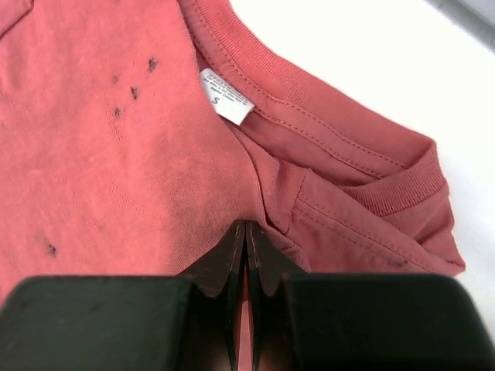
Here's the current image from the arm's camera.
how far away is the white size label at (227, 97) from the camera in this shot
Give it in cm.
13.3 cm.

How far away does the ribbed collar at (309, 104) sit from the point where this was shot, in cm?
14.0 cm.

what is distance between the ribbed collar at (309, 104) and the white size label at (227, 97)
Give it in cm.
3.8 cm.

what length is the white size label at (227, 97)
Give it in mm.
26 mm.

